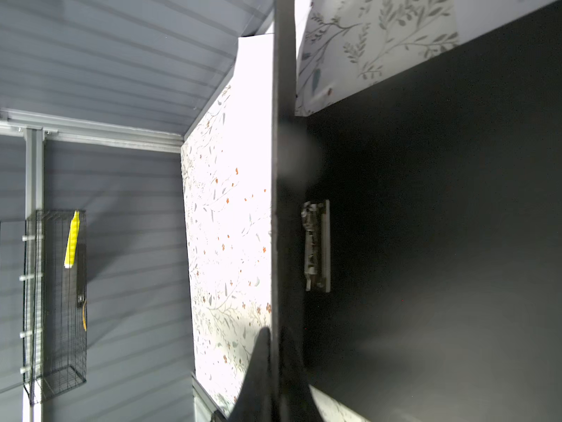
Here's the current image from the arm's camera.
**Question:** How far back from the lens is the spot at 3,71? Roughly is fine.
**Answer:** ~45 cm

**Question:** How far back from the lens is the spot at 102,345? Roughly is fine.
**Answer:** ~66 cm

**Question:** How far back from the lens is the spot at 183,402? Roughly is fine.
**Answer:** ~76 cm

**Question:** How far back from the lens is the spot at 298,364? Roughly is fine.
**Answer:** ~7 cm

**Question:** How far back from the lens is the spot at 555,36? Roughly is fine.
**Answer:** ~14 cm

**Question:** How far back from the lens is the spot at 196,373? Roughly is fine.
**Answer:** ~74 cm

